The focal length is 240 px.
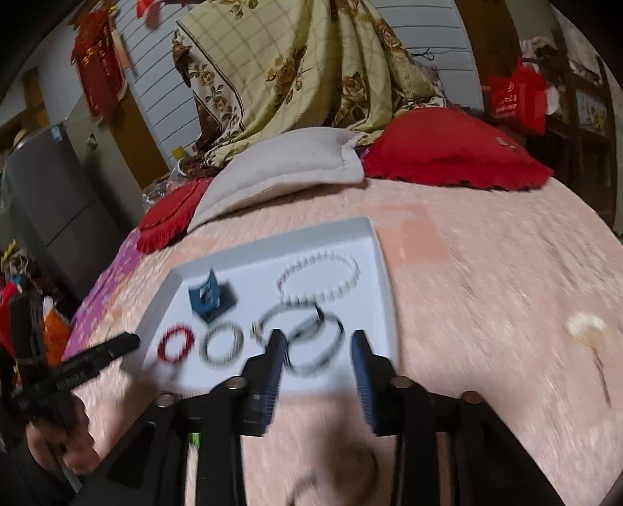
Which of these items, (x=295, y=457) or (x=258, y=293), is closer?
(x=295, y=457)

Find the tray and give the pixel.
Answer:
(374, 249)

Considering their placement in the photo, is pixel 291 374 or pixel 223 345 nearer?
pixel 291 374

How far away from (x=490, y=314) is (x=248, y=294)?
275 millimetres

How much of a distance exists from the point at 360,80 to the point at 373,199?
70.2 centimetres

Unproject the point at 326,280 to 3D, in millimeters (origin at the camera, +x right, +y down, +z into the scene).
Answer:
(15, 5, 271)

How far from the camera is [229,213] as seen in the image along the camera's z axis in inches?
20.87

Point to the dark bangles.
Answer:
(312,339)

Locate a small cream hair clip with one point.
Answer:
(586, 331)

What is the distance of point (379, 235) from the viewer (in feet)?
0.961

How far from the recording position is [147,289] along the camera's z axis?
0.432 meters

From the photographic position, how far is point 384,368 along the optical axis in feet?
0.286

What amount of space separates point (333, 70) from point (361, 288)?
0.882 m

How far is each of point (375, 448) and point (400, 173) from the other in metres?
0.417

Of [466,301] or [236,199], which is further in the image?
[236,199]

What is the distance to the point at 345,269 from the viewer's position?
275 millimetres

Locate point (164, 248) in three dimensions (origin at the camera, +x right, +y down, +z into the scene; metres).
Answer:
(-0.405, -0.077, 0.562)

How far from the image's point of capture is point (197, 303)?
0.904 ft

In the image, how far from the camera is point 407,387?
0.072m

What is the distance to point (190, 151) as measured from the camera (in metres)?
1.109
